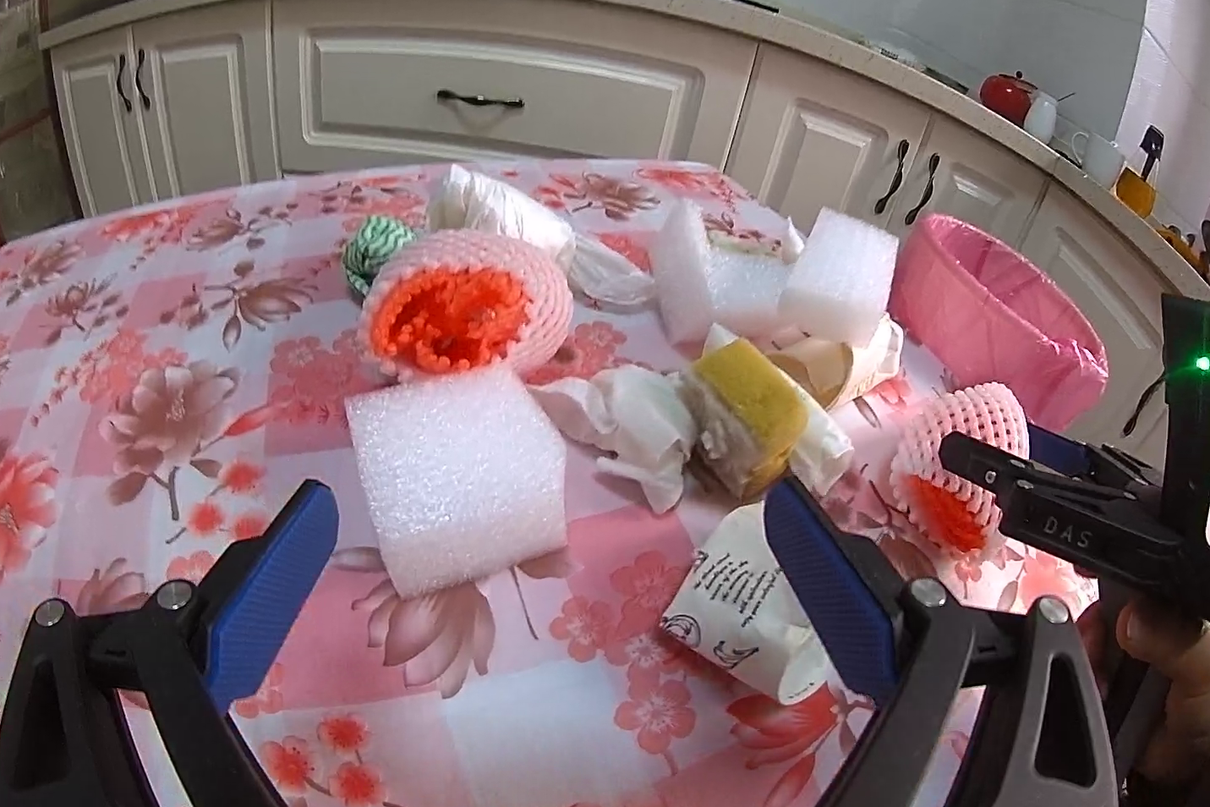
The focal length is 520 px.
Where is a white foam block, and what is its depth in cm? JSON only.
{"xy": [462, 460], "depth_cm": 16.3}
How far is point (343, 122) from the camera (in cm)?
75.4
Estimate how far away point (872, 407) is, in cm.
28.6
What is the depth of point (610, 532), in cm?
20.6
